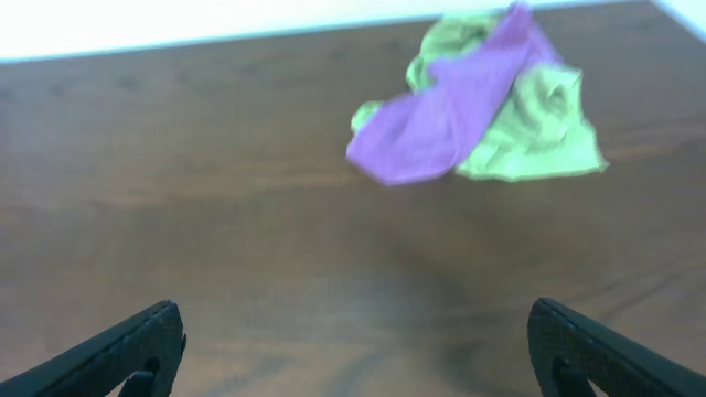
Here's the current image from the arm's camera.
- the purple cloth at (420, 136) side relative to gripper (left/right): Right
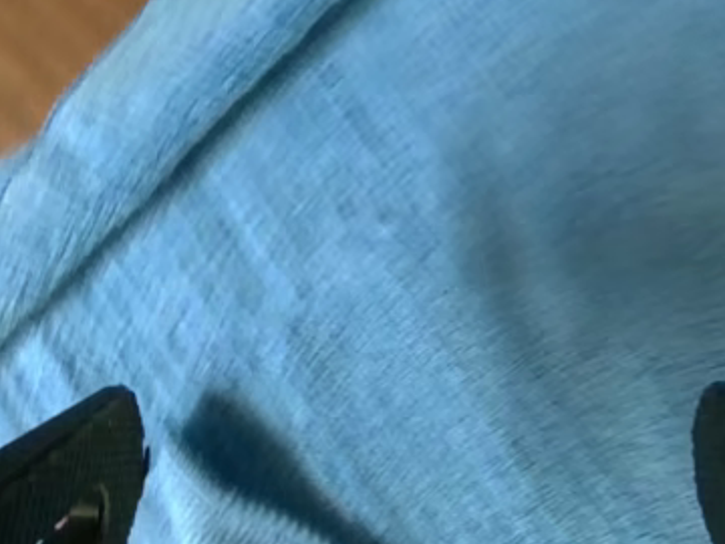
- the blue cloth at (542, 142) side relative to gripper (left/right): Right
